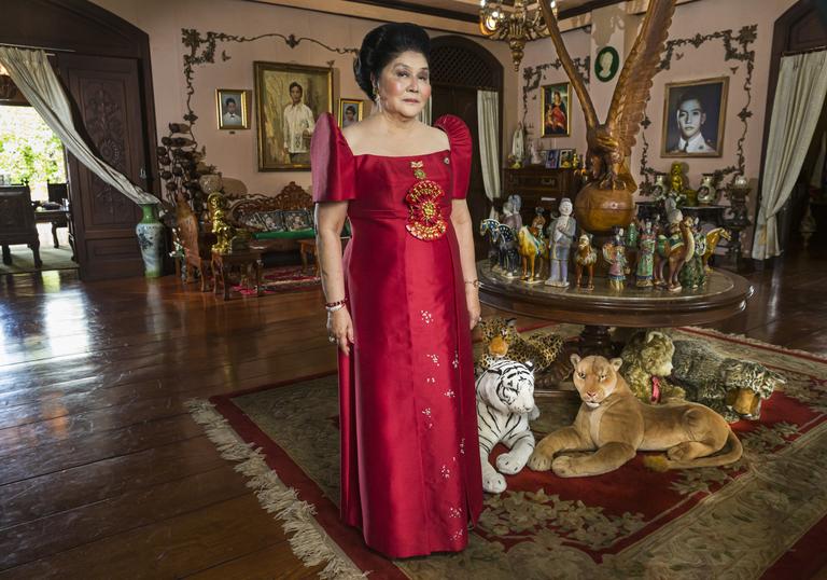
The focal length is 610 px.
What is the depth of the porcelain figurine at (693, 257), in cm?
301.8
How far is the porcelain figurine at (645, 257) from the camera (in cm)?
300.0
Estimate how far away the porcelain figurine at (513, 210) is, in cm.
344.1
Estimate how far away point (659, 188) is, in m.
7.906
